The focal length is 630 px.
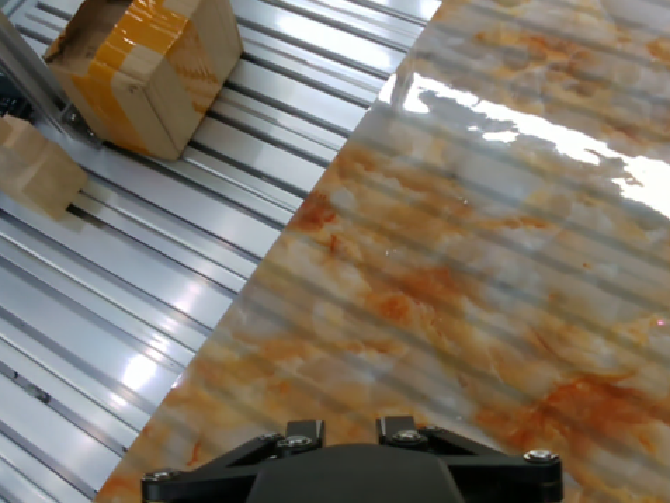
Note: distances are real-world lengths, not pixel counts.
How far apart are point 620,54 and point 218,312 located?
47.3 centimetres

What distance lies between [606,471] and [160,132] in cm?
49.4

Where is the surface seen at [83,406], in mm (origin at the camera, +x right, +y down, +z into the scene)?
(-222, 138, 571)

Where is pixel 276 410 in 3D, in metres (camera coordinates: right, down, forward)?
(-0.050, 0.135, 0.538)

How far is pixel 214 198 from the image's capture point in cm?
64.4

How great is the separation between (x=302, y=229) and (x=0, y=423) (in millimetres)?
321

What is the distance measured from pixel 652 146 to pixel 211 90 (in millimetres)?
441

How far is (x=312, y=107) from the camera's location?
0.674 meters

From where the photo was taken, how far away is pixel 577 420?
0.494 meters

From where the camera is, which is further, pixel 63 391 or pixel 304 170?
pixel 304 170

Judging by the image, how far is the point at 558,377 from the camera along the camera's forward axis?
511mm

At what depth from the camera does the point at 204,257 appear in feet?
2.021

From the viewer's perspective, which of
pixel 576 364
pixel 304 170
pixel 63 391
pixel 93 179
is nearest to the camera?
pixel 576 364

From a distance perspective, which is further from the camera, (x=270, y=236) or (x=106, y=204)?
(x=106, y=204)

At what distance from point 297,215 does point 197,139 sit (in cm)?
15.0

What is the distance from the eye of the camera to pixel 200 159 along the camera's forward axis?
26.33 inches

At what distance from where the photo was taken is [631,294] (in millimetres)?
530

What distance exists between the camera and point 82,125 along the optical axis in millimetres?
694

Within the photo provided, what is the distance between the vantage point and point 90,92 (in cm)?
59.9

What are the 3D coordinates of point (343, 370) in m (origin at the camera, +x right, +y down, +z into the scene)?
(0.007, 0.102, 0.544)

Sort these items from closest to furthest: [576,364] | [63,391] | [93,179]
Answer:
[576,364], [63,391], [93,179]

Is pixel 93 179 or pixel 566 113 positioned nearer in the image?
pixel 566 113

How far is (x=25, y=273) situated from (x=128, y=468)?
23.3 cm
